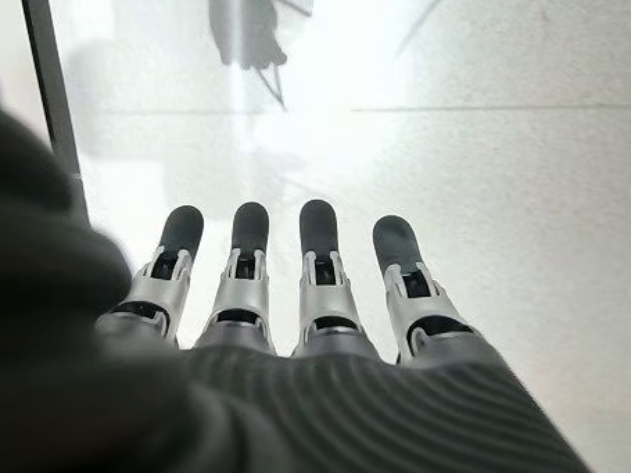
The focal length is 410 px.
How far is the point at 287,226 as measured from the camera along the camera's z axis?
1.862 ft

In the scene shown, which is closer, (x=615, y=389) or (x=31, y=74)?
(x=31, y=74)

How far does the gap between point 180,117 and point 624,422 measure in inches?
30.83

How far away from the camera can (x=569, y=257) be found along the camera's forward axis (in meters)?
0.59

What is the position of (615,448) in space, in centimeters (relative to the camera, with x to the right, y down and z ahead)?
(45.2, 32.4, 71.4)

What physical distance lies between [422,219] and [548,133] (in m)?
0.17

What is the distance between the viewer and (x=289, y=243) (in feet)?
1.89

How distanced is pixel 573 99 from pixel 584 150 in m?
0.06

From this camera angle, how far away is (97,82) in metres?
0.49

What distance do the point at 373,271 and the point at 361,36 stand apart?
30.2 cm

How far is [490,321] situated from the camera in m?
0.63

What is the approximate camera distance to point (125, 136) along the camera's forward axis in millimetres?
514

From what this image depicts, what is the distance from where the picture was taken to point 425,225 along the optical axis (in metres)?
0.57

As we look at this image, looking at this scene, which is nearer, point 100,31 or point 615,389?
point 100,31

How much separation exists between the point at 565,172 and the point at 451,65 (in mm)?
194

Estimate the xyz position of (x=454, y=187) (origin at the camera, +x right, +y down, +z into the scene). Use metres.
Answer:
(0.173, -0.062, 0.555)

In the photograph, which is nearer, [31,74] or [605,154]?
[31,74]

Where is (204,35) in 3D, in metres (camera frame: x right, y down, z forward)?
(-0.133, -0.243, 0.474)

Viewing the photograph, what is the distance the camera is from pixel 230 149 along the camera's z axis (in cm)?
52.6

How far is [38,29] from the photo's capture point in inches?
16.49

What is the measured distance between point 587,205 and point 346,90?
1.089ft
